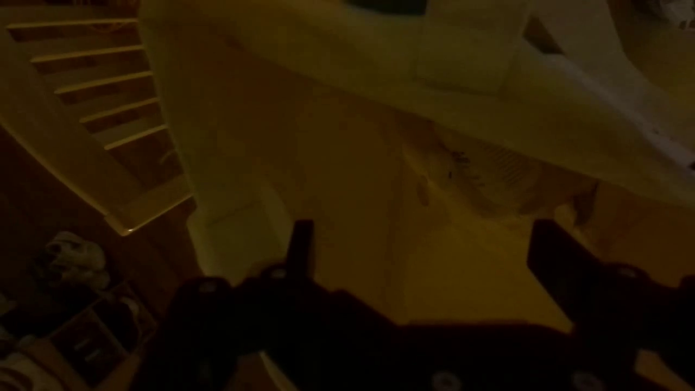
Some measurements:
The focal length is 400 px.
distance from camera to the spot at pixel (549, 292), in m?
0.147

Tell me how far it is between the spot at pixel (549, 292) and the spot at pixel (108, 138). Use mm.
515

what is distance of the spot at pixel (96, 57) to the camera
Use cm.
55.0

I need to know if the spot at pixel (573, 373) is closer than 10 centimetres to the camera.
yes

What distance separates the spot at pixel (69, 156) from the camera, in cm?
43.5

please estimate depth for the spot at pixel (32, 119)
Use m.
0.431

